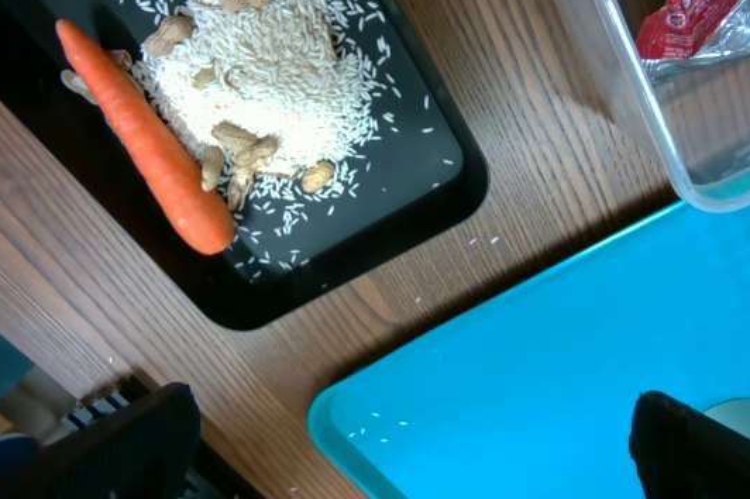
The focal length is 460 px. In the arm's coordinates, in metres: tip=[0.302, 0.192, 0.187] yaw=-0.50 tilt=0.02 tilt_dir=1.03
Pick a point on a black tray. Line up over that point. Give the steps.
Black tray: at (419, 193)
Where the gripper would land: (415, 163)
Gap right in the image ≈ 0.002 m
Gap up in the image ≈ -0.019 m
Image right, in the arm's axes = (cos(yaw), sin(yaw)) = (cos(-0.50), sin(-0.50)) = (0.878, -0.479)
Image up, in the arm's axes = (-sin(yaw), cos(yaw)) = (0.479, 0.878)
Move = gap right · image right + gap up · image up = 0.002 · (0.878, -0.479) + (-0.019) · (0.479, 0.878) = (-0.007, -0.018) m
New position = tip + move = (0.302, 0.192) + (-0.007, -0.018) = (0.295, 0.174) m
Length of the move = √((-0.007)² + (-0.018)²) = 0.019 m
Lined up before the move (within 0.02 m)? 0.019 < 0.02, so yes
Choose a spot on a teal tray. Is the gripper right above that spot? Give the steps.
Teal tray: at (704, 309)
Where the gripper would land: (415, 163)
Gap right in the image ≈ 0.199 m
Gap up in the image ≈ -0.099 m
Image right, in the arm's axes = (cos(yaw), sin(yaw)) = (cos(-0.50), sin(-0.50)) = (0.878, -0.479)
Image up, in the arm's axes = (-sin(yaw), cos(yaw)) = (0.479, 0.878)
Move = gap right · image right + gap up · image up = 0.199 · (0.878, -0.479) + (-0.099) · (0.479, 0.878) = (0.127, -0.182) m
New position = tip + move = (0.302, 0.192) + (0.127, -0.182) = (0.429, 0.010) m
Length of the move = √(0.127² + (-0.182)²) = 0.222 m
Lined up (within 0.02 m)? 0.222 ≥ 0.02, so no
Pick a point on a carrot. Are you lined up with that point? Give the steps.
Carrot: at (193, 207)
Where the gripper would land: (415, 163)
Gap right in the image ≈ -0.124 m
Gap up in the image ≈ -0.020 m
Image right, in the arm's axes = (cos(yaw), sin(yaw)) = (cos(-0.50), sin(-0.50)) = (0.878, -0.479)
Image up, in the arm's axes = (-sin(yaw), cos(yaw)) = (0.479, 0.878)
Move = gap right · image right + gap up · image up = -0.124 · (0.878, -0.479) + (-0.020) · (0.479, 0.878) = (-0.118, 0.042) m
New position = tip + move = (0.302, 0.192) + (-0.118, 0.042) = (0.184, 0.234) m
Length of the move = √((-0.118)² + 0.042²) = 0.125 m
Lined up (within 0.02 m)? 0.125 ≥ 0.02, so no
